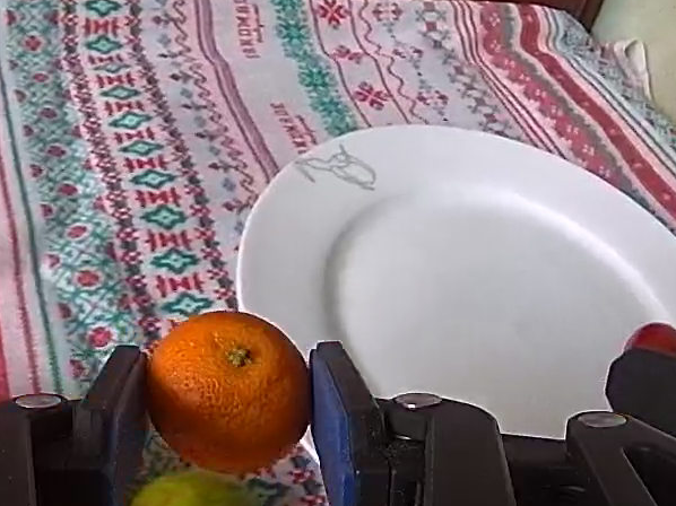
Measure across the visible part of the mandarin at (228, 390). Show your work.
True span ≈ 2.8 cm
Endpoints: (228, 311), (228, 472)
Span in the image = 472 − 311 = 161 px
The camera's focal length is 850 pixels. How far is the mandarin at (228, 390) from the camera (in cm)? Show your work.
Depth = focal length × true span / span in the image = 850 × 2.8 / 161 = 14.8 cm
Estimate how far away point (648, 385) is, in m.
0.169
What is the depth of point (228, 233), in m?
0.299
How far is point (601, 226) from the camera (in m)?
0.331
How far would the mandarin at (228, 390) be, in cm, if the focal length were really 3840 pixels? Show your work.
Depth = focal length × true span / span in the image = 3840 × 2.8 / 161 = 66.8 cm
